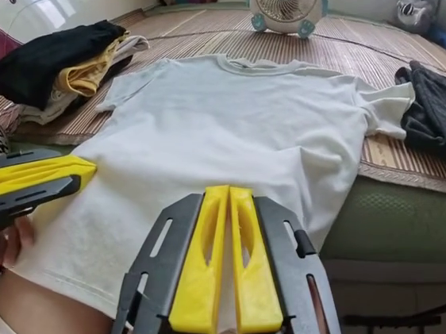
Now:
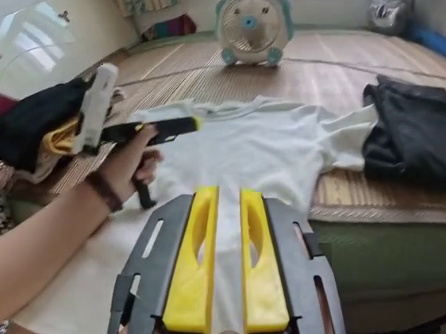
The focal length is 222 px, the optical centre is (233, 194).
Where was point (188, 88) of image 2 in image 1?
[216, 46]
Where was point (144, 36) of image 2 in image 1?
[163, 0]
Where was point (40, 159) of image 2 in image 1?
[52, 97]
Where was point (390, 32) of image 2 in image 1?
[413, 31]
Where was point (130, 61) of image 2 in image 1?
[147, 21]
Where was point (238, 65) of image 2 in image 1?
[268, 33]
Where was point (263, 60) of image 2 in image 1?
[294, 31]
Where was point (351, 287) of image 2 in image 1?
[383, 254]
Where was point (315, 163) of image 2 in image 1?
[361, 124]
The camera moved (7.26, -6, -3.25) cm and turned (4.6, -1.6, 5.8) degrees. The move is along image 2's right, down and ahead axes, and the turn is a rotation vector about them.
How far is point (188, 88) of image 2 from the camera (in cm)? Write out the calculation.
Match in image 1: (216, 46)
Lens distortion: too large to triangulate
Depth by eye ≈ 68.9 cm
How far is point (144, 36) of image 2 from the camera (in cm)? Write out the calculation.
Match in image 1: (163, 0)
Lens distortion: too large to triangulate
Depth by eye ≈ 155.9 cm
